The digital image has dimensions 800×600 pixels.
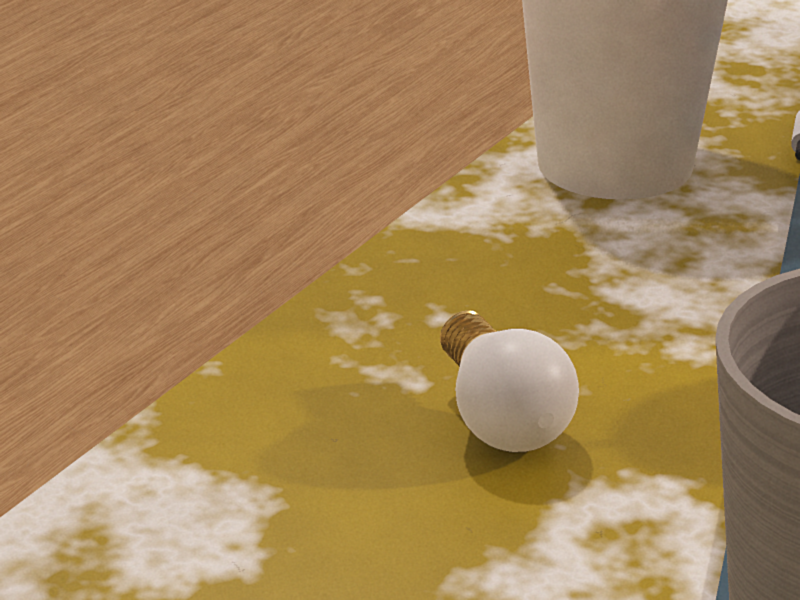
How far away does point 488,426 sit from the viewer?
2.112 feet

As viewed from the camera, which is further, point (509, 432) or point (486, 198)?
point (486, 198)

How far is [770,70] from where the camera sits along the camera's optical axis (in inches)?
36.12

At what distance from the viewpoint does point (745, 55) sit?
0.932 m

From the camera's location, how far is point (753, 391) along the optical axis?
0.480 metres

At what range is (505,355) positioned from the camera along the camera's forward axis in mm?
642

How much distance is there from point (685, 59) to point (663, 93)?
0.049 ft

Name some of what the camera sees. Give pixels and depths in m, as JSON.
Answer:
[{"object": "bulb", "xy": [510, 383], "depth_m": 0.638}]

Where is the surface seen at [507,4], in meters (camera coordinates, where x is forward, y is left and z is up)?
(3.253, -0.166, 0.456)

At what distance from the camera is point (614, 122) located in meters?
0.791

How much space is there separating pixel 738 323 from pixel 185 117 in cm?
242.9

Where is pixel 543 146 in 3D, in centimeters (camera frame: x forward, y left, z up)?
(82.0, -5.6, 6.0)

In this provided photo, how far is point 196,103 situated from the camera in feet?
9.641

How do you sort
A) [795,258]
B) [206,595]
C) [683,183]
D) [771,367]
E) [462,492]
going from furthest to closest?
1. [683,183]
2. [795,258]
3. [462,492]
4. [206,595]
5. [771,367]

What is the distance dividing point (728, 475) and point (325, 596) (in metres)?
0.142

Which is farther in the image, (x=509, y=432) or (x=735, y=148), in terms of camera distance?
(x=735, y=148)

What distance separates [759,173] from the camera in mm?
830

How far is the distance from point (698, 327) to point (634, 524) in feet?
0.393
